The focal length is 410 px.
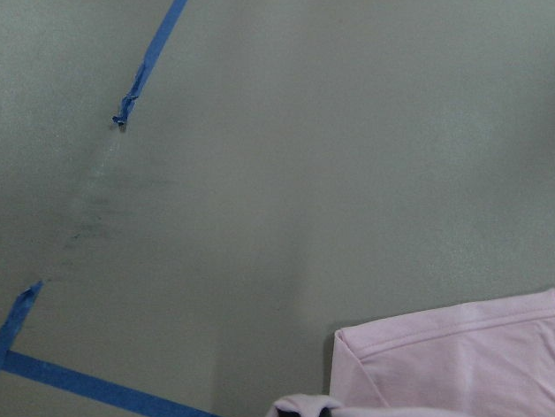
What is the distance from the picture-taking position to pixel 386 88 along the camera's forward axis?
0.293m

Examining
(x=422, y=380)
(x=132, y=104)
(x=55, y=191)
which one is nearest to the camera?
(x=422, y=380)

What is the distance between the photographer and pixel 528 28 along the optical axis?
323mm

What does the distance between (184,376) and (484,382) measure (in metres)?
0.161

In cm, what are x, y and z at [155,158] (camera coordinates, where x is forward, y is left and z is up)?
(26.2, 7.7, 3.2)

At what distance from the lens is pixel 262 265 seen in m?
0.240

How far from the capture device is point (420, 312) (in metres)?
0.234

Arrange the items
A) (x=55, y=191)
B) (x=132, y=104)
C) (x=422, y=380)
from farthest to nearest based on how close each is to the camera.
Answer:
(x=132, y=104), (x=55, y=191), (x=422, y=380)

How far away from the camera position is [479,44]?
1.029 ft

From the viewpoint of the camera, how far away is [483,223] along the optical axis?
0.847ft

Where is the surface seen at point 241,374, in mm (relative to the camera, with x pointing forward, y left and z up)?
(216, 19, -87)

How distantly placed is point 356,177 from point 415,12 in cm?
15.6

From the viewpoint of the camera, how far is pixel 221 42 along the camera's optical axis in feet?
0.984

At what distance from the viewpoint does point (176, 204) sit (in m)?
0.251

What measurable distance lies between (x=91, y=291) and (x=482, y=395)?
0.722ft

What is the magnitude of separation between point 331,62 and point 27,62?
212 mm

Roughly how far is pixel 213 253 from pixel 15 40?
213 mm

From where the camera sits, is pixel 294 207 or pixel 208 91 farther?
pixel 208 91

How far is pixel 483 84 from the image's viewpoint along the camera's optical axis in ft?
0.983

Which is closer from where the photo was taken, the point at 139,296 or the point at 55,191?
the point at 139,296

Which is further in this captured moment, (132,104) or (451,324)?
(132,104)

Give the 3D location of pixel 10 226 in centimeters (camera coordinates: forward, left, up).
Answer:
(24.0, 15.6, -1.0)

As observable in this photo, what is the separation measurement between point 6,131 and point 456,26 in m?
0.331
